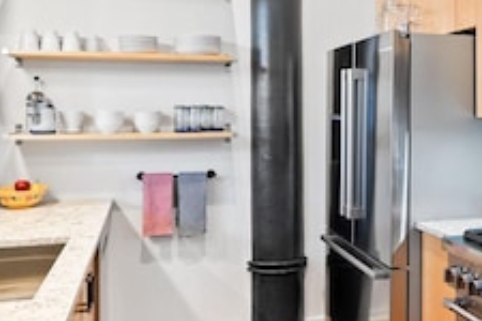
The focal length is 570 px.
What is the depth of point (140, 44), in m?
3.160
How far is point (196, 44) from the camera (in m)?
3.238
